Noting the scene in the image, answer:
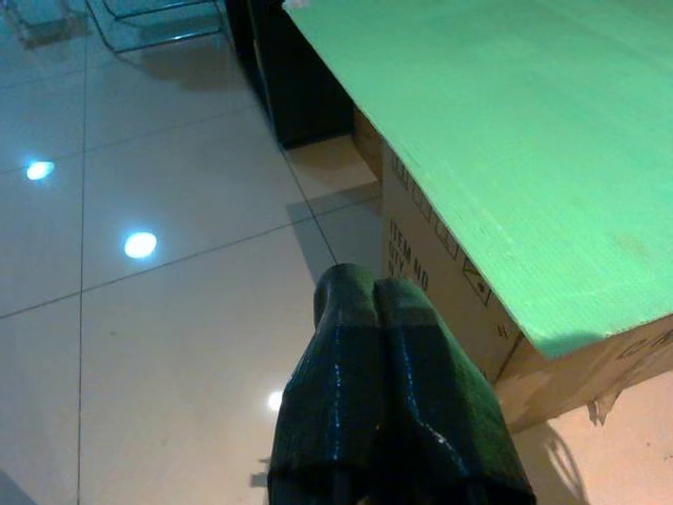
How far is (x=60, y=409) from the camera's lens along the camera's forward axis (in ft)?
2.532

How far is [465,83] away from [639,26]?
0.200 meters

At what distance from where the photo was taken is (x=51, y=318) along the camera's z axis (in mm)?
884

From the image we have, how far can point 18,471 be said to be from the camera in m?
0.712

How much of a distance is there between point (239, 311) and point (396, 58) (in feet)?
2.060

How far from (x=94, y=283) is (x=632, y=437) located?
108.4 centimetres

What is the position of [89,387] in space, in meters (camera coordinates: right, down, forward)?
(-0.468, 0.249, 0.794)

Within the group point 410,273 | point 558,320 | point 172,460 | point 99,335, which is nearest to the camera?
point 558,320

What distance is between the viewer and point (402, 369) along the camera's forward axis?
2.53 inches

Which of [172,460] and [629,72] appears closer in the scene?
[629,72]

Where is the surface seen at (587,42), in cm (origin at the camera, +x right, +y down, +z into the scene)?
(22.4, -19.2, 38.6)

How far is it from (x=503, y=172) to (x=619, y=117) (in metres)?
0.113

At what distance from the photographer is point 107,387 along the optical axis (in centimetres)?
79.2

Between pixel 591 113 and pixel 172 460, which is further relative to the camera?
pixel 172 460

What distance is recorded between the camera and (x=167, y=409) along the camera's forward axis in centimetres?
76.5

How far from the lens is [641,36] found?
0.388 meters

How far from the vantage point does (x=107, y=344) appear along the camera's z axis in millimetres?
844
